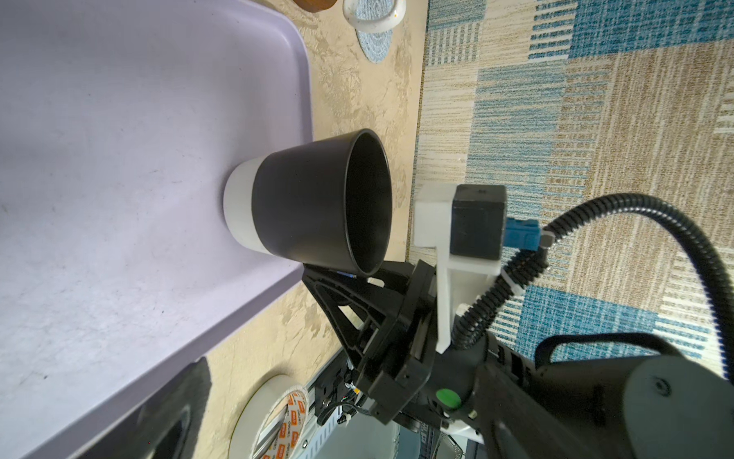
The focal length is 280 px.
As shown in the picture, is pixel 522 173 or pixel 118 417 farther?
pixel 522 173

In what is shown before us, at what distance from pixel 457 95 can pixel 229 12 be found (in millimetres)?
528

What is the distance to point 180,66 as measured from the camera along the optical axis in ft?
0.506

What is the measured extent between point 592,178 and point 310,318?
54.5cm

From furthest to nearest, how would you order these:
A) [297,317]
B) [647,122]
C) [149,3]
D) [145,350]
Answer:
1. [647,122]
2. [297,317]
3. [145,350]
4. [149,3]

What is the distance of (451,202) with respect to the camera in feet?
0.460

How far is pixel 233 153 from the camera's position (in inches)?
7.76

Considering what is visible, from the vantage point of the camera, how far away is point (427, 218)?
0.148 m

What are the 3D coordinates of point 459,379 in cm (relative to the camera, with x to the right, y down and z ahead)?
(5.7, 8.8, 18.1)

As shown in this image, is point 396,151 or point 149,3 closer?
point 149,3

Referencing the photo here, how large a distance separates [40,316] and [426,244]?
0.633 feet

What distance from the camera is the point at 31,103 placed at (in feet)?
0.339

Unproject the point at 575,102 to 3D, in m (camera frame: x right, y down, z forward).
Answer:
(0.367, -0.213, 0.522)

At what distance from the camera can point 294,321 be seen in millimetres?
302

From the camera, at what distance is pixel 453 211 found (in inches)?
5.55

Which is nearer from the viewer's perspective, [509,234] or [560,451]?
[560,451]

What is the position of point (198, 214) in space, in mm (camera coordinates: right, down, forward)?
(-117, -10, 180)

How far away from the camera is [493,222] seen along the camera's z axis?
13.7cm

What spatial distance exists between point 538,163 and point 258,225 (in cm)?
57.0

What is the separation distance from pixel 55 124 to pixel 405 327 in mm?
206

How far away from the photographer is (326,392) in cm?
38.3

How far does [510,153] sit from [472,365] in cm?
50.8

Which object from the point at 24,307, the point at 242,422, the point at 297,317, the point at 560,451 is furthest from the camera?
the point at 297,317
